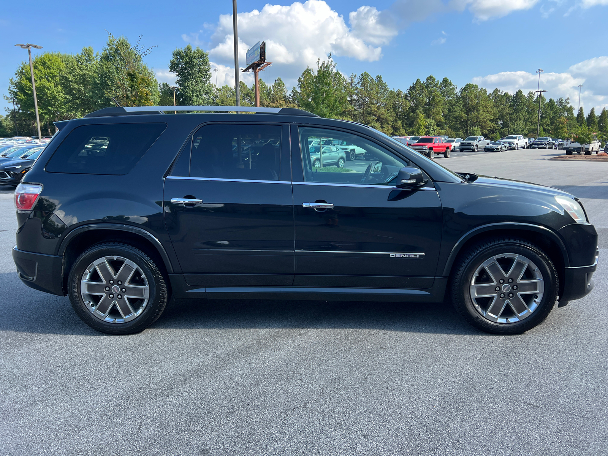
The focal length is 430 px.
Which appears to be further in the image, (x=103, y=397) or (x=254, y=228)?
(x=254, y=228)

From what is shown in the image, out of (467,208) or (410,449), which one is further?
(467,208)

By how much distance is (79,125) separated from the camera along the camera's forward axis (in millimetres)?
3857

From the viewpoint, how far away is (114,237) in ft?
12.4

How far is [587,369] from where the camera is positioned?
122 inches

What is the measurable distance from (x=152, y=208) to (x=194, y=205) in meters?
0.36

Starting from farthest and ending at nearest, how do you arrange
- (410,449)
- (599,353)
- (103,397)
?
(599,353), (103,397), (410,449)

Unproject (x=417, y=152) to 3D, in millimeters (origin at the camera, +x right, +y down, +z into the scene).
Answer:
(1005, -667, 3859)

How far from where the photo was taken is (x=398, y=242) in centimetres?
357

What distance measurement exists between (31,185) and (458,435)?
378 centimetres

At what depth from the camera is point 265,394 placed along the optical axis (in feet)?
9.22

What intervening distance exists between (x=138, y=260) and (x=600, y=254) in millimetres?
6386

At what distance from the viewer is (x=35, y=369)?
3.17m

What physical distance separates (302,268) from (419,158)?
1.37 m

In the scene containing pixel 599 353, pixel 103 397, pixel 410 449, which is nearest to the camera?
pixel 410 449

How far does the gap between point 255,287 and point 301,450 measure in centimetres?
167

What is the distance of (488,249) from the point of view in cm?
357

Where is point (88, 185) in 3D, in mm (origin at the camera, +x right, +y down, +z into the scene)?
(-1832, -361, 3693)

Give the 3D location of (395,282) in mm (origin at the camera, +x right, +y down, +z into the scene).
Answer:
(774, 457, 3662)

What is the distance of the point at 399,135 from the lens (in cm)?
7775

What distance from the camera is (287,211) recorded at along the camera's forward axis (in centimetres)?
355

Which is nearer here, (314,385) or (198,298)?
(314,385)

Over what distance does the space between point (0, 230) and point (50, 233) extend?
619cm
